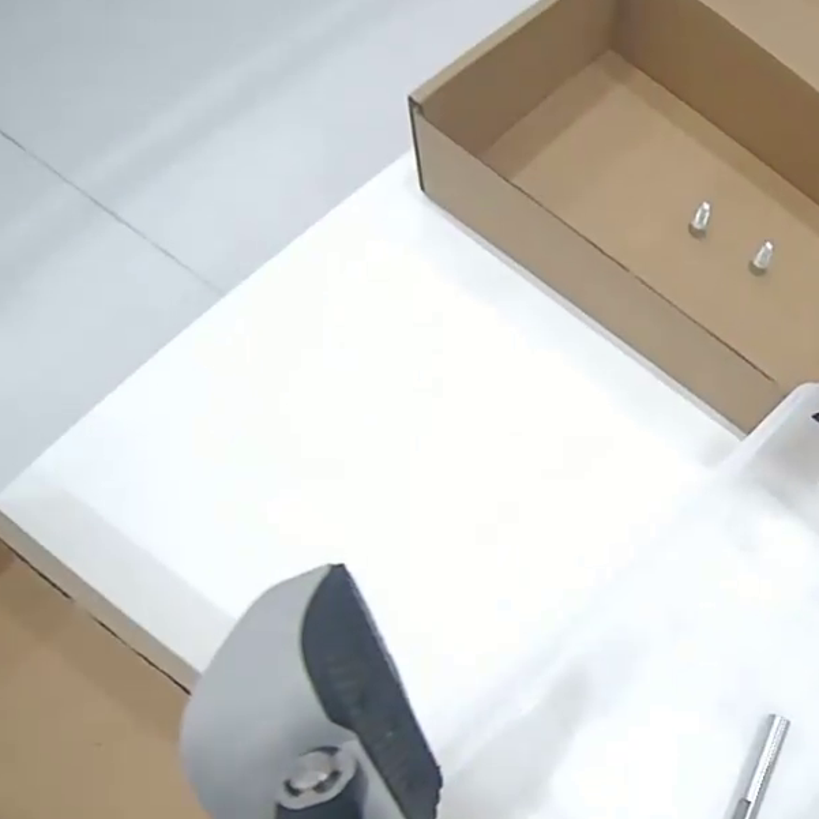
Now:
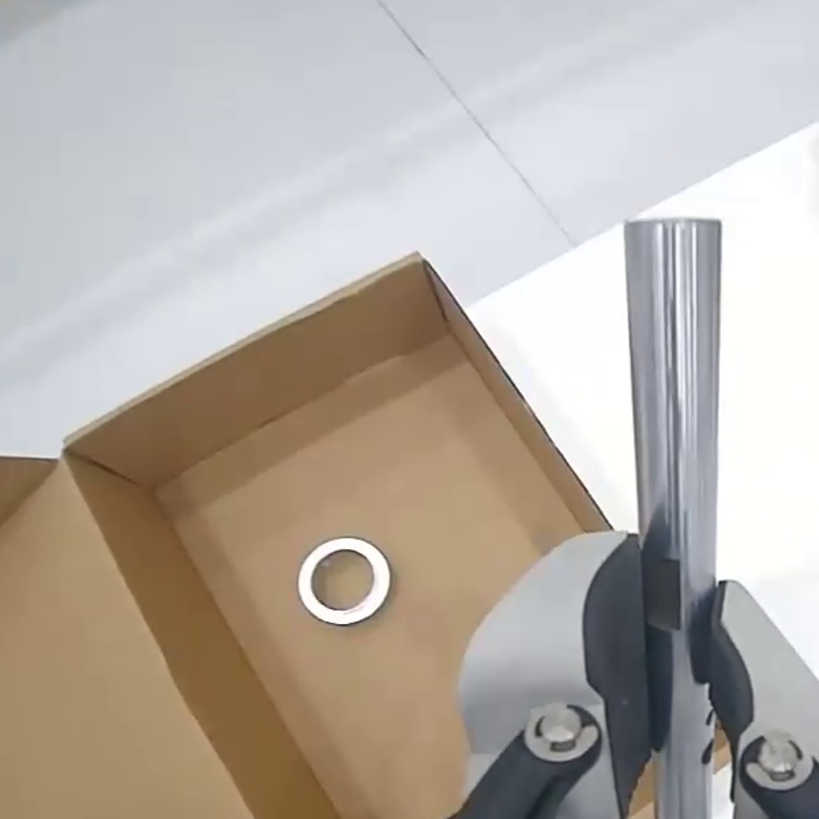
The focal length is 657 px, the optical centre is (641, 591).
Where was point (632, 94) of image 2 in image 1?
[272, 138]
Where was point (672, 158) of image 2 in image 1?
[335, 199]
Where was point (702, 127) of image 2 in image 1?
[359, 159]
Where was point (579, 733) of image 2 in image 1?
moved
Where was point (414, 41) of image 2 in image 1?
[3, 128]
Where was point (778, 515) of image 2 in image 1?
[476, 615]
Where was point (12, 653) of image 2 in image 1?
out of view
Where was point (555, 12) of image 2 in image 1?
[162, 65]
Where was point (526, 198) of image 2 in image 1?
[178, 275]
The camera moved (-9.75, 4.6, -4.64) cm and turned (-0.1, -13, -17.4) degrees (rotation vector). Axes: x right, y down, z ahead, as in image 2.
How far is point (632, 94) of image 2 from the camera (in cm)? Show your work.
Same point in image 1: (272, 138)
Lens distortion: too large to triangulate
Estimated depth: about 113.6 cm
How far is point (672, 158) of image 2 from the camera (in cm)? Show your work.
Same point in image 1: (335, 199)
Lens distortion: too large to triangulate
Estimated depth: about 110.8 cm
